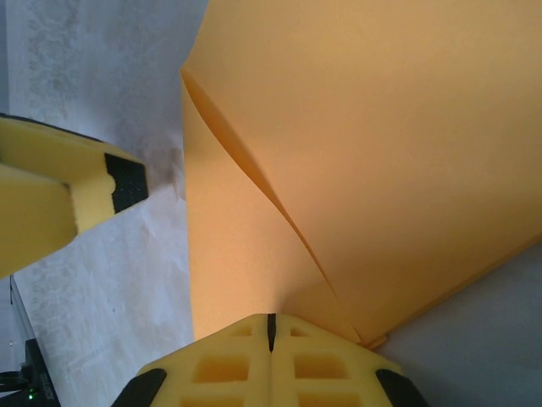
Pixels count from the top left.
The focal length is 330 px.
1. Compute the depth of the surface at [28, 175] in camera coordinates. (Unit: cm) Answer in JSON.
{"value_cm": 7.4}
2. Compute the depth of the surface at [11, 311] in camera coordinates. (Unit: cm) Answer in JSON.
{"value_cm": 58.5}
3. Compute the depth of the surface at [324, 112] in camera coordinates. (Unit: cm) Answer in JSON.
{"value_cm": 8.0}
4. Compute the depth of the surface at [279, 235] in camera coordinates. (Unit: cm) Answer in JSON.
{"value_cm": 9.2}
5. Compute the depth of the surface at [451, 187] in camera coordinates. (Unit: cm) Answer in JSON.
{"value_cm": 6.2}
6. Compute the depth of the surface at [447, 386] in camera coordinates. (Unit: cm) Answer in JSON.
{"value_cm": 6.6}
